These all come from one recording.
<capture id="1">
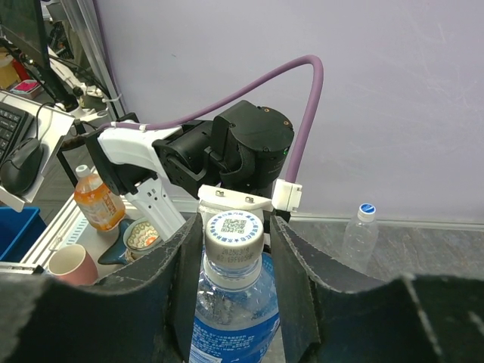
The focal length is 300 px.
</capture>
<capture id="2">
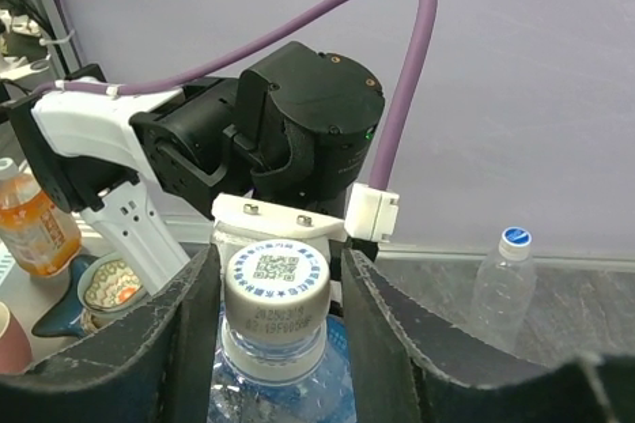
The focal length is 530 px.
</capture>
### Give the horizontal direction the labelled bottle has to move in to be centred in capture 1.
left

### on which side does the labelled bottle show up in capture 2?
right

